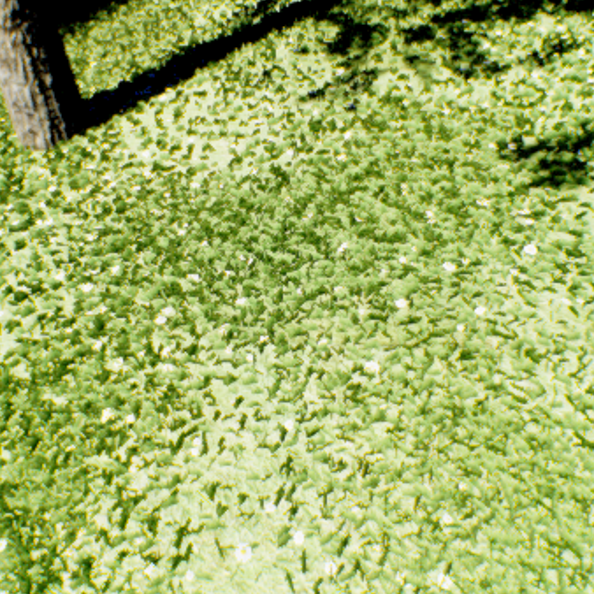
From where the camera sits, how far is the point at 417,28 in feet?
23.2

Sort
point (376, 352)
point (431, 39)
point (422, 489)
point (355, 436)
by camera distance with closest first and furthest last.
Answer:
point (422, 489) → point (355, 436) → point (376, 352) → point (431, 39)

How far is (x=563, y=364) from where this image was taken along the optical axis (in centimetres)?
358

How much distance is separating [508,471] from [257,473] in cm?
138

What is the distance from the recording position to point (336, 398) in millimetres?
3631

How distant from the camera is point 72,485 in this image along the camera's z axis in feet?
11.2

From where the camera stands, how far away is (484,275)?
4227 mm

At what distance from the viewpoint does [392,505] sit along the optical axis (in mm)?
3091

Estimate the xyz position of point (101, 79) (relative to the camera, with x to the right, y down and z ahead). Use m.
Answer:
(-2.66, -2.96, 7.33)

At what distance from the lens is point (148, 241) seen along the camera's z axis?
4.79m

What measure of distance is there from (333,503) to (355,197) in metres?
2.65

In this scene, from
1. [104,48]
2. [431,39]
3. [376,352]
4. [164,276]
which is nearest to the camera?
[376,352]

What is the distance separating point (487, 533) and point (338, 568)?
2.56 ft

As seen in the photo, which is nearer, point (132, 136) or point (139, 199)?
point (139, 199)

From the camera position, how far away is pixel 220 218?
16.0ft

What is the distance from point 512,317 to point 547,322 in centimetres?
22

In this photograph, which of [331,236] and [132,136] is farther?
[132,136]

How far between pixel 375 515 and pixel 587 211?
3068 millimetres

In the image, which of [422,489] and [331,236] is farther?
[331,236]

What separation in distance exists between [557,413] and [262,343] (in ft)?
6.19

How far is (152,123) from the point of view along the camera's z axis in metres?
6.36

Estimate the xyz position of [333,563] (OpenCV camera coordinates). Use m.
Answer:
(0.18, 1.34, 2.97)

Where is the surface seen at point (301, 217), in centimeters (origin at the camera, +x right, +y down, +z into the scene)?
(3, -70, 480)
